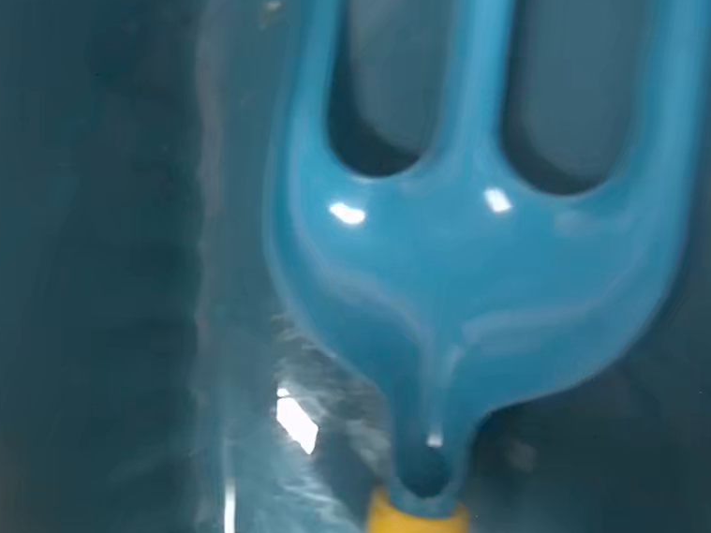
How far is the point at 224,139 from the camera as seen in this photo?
0.450ft

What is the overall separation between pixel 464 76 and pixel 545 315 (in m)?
0.042

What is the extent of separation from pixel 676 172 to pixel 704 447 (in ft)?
0.150

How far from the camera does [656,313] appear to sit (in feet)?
0.391

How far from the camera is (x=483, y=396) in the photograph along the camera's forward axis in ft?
0.382

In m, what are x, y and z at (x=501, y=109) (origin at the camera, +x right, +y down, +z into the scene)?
(0.025, -0.026, 0.122)

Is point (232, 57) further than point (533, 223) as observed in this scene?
Yes

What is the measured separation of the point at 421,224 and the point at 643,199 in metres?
0.036

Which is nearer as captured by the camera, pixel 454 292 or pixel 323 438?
pixel 454 292

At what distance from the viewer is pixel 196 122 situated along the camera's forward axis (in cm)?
13.6

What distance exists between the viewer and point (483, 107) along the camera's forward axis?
117 millimetres

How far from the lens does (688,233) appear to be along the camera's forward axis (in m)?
0.117

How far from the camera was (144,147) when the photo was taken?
0.126 metres

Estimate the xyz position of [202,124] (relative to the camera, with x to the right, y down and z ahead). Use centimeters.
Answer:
(-3.4, -2.9, 13.7)

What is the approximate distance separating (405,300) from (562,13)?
0.054 m

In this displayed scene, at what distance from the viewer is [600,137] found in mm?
119

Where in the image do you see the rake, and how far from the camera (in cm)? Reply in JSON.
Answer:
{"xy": [472, 245], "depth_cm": 11.6}

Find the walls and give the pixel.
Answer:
(71, 148)
